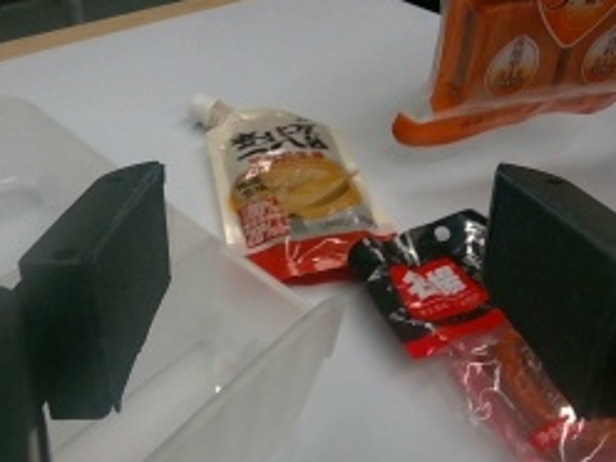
Can you tell how far the point at (x=592, y=401) is from the camera?
=> 8.2 cm.
In three-dimensional space, how far apart are the point at (x=304, y=237) and the point at (x=212, y=242)?
=> 8.3 cm.
what depth is the point at (x=18, y=132) at
=> 27.5 cm.
Are the camera and the point at (x=140, y=78) less than 20 cm apart? (Y/N)
=> N.
Tell me how far into the scene the point at (x=212, y=242) sits, measured from the camera.
=> 20.3 cm.
Please identify which of the point at (x=291, y=445) and the point at (x=304, y=237) is nearest the camera.
=> The point at (x=291, y=445).
Tell me the distance between the camera and the point at (x=396, y=36).
=> 54.2 cm.
